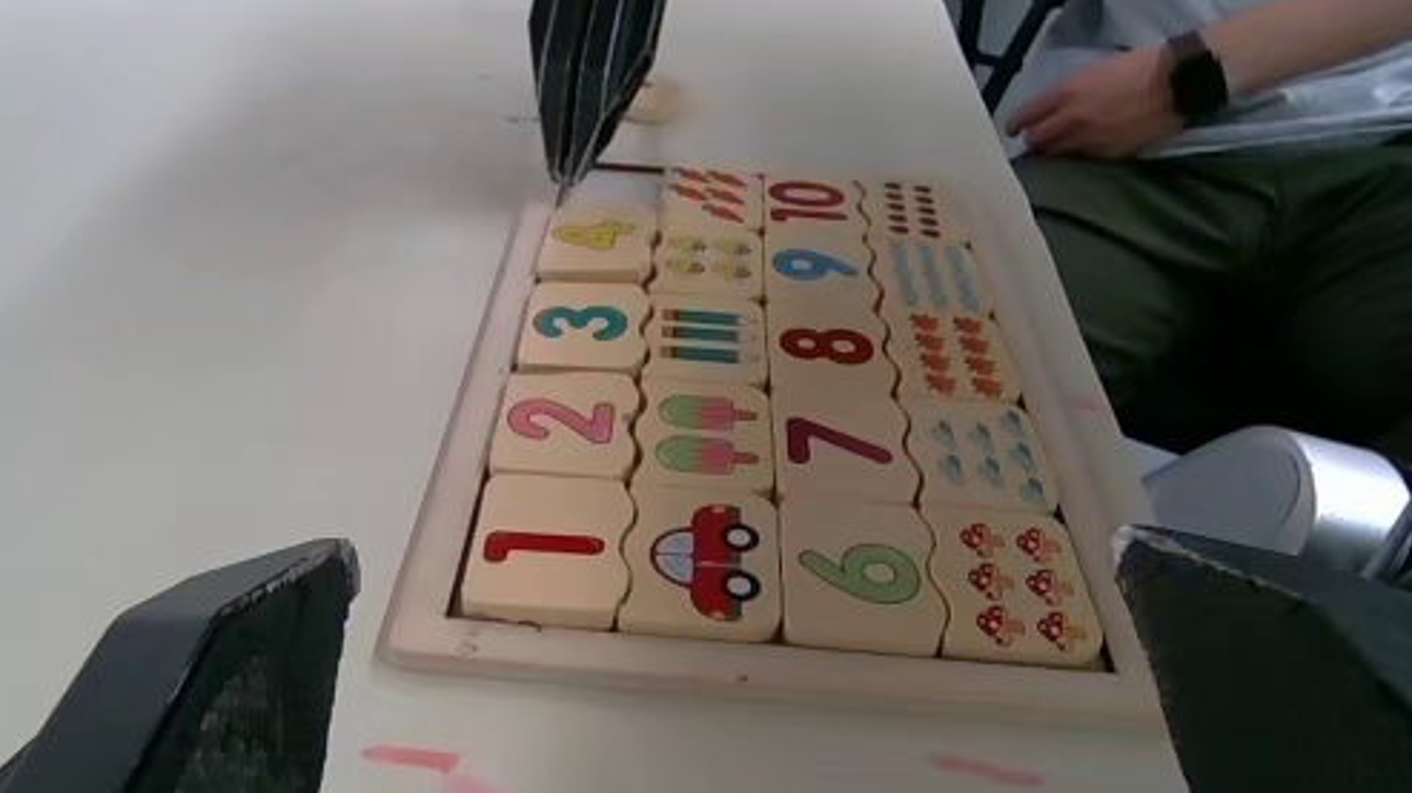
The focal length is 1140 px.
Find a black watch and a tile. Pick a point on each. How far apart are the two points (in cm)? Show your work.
Black watch: at (1195, 75), depth ≈ 86.3 cm
Tile: at (548, 568), depth ≈ 20.2 cm
Difference across the image ≈ 54.5 cm
Depth difference = 86.3 - 20.2 = 66.1 cm
Total distance = √(difference across the image² + depth difference²) = √(54.5² + 66.1²) = 85.7 cm
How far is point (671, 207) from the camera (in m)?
0.312
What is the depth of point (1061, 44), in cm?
102.9
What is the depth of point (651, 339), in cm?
26.2
